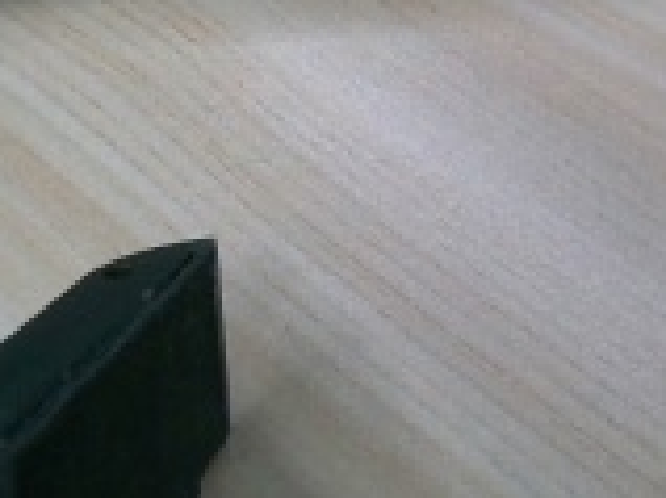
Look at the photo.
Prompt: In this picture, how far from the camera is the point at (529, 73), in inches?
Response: 4.8 inches

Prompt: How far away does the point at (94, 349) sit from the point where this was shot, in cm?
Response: 7.0 centimetres

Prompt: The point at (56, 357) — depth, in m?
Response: 0.069 metres

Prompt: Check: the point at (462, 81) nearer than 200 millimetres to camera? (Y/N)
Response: Y

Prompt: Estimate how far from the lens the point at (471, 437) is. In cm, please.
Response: 10.3 centimetres

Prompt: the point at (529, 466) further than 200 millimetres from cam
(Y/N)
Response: N

